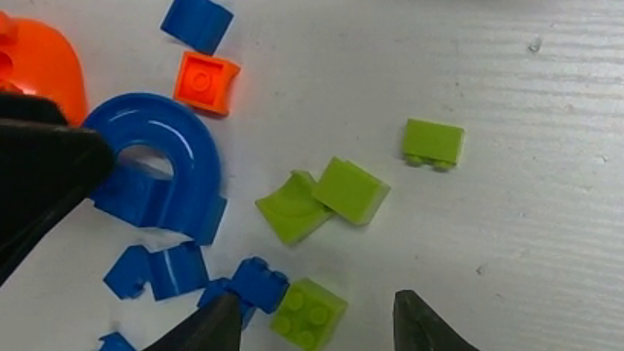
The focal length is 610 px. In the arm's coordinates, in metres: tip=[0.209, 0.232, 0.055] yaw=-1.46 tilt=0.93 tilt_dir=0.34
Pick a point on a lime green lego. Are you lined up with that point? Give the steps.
Lime green lego: at (308, 315)
Going straight down, the gripper lands at: (353, 292)
Offset right in the picture ≈ -0.011 m
Offset up in the picture ≈ -0.006 m
Picture right, in the arm's axes = (cos(yaw), sin(yaw)) = (cos(-1.46), sin(-1.46)) = (0.111, -0.994)
Picture up, in the arm's axes = (-sin(yaw), cos(yaw)) = (0.994, 0.111)
Move = offset right × picture right + offset up × picture up = -0.011 × (0.111, -0.994) + (-0.006) × (0.994, 0.111) = (-0.007, 0.010) m
New position = tip + move = (0.209, 0.232) + (-0.007, 0.010) = (0.202, 0.242) m
Distance to move = √((-0.007)² + 0.010²) = 0.012 m
Lined up (within 0.02 m)? 0.012 < 0.02, so yes
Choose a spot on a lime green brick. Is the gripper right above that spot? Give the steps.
Lime green brick: at (431, 142)
Going straight down, the gripper lands at: (353, 292)
Offset right in the picture ≈ 0.025 m
Offset up in the picture ≈ 0.043 m
Picture right, in the arm's axes = (cos(yaw), sin(yaw)) = (cos(-1.46), sin(-1.46)) = (0.111, -0.994)
Picture up, in the arm's axes = (-sin(yaw), cos(yaw)) = (0.994, 0.111)
Move = offset right × picture right + offset up × picture up = 0.025 × (0.111, -0.994) + 0.043 × (0.994, 0.111) = (0.046, -0.020) m
New position = tip + move = (0.209, 0.232) + (0.046, -0.020) = (0.255, 0.212) m
Distance to move = √(0.046² + (-0.020)²) = 0.050 m
Lined up (within 0.02 m)? 0.050 ≥ 0.02, so no
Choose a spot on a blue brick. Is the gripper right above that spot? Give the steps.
Blue brick: at (197, 20)
Going straight down, the gripper lands at: (353, 292)
Offset right in the picture ≈ -0.046 m
Offset up in the picture ≈ 0.084 m
Picture right, in the arm's axes = (cos(yaw), sin(yaw)) = (cos(-1.46), sin(-1.46)) = (0.111, -0.994)
Picture up, in the arm's axes = (-sin(yaw), cos(yaw)) = (0.994, 0.111)
Move = offset right × picture right + offset up × picture up = -0.046 × (0.111, -0.994) + 0.084 × (0.994, 0.111) = (0.078, 0.055) m
New position = tip + move = (0.209, 0.232) + (0.078, 0.055) = (0.287, 0.287) m
Distance to move = √(0.078² + 0.055²) = 0.095 m
Lined up (within 0.02 m)? 0.095 ≥ 0.02, so no
